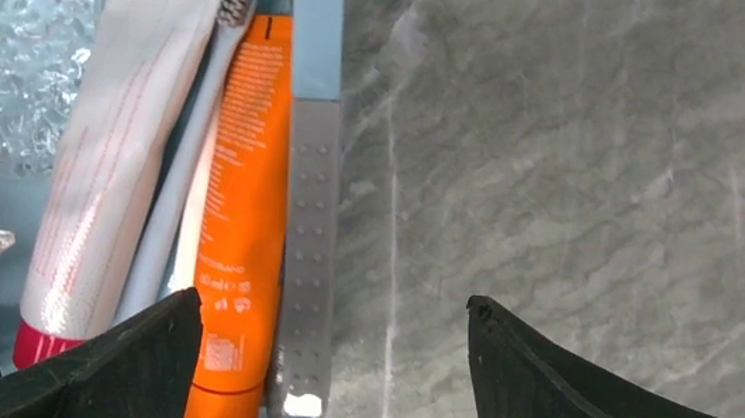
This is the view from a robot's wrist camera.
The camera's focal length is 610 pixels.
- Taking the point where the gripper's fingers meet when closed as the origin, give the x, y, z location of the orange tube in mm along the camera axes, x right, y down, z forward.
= (-31, -12, 52)
